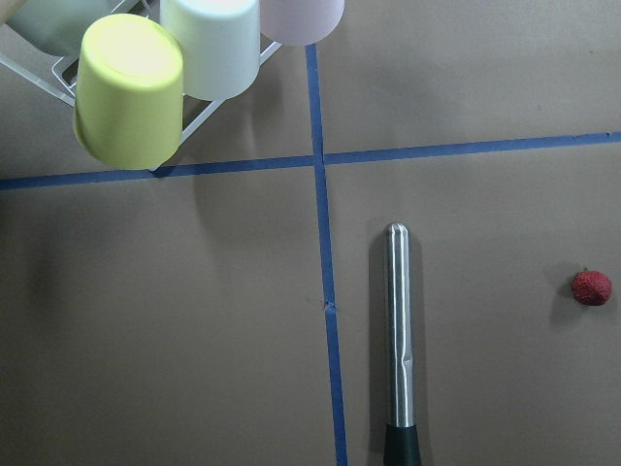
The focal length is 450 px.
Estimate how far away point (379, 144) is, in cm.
41.3
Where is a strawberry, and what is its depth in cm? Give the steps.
Location: (592, 286)
Edge pixels: (588, 305), (594, 271)
Size in pixels = √((594 - 588)² + (305 - 271)²) = 35 px
Real size ≈ 3.0 cm
Distance from the camera = focal length × real size / size in pixels = 450 × 3.0 / 35 = 38.6 cm
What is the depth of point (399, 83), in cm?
41.5
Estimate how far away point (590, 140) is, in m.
0.409
